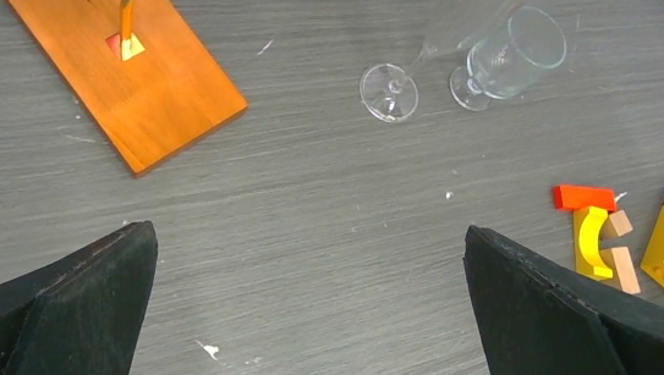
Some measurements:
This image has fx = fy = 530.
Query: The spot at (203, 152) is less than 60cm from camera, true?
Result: yes
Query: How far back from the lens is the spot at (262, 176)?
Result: 48.9cm
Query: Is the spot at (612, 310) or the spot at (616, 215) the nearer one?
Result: the spot at (612, 310)
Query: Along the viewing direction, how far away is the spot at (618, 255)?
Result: 57.3cm
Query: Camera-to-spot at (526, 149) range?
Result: 60.5cm
